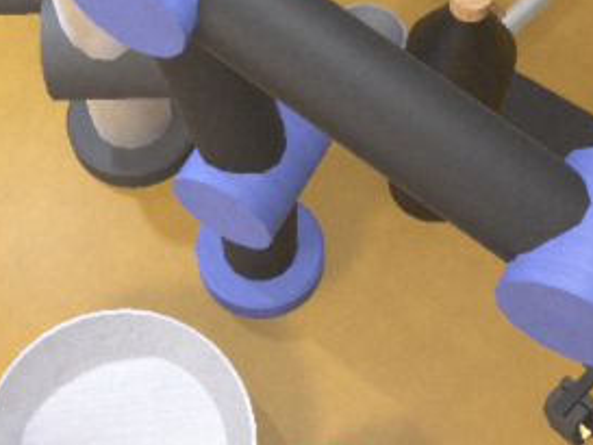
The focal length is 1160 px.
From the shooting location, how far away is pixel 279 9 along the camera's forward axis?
69.4 cm

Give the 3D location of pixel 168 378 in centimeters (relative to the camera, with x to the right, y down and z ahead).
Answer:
(-11.8, 14.2, 106.7)

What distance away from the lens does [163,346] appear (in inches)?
41.96

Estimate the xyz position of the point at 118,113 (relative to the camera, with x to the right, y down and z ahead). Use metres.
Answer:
(-0.166, -0.101, 1.071)

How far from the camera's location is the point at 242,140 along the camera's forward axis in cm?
85.3

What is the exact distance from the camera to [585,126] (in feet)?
3.833

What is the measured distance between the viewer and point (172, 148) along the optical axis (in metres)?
1.132

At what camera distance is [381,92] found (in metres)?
0.695

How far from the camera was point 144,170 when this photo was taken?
3.687ft

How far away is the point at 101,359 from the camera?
3.527ft

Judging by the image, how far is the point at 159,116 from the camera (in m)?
1.108
